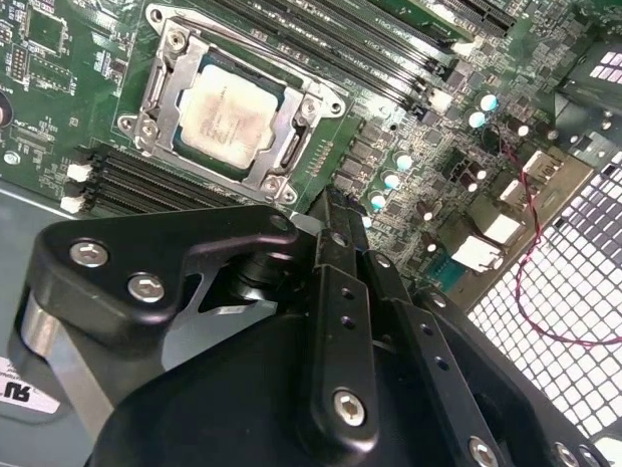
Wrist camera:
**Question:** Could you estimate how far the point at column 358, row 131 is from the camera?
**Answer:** 8.2 inches

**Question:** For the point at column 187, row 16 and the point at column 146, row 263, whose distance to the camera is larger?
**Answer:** the point at column 187, row 16

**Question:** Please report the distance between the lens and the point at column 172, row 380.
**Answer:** 2.4 inches

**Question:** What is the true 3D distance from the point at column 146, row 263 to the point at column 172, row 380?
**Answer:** 0.9 inches

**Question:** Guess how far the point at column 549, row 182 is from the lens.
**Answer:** 8.1 inches

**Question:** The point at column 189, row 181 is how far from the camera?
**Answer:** 8.8 inches

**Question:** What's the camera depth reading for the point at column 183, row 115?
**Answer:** 7.8 inches

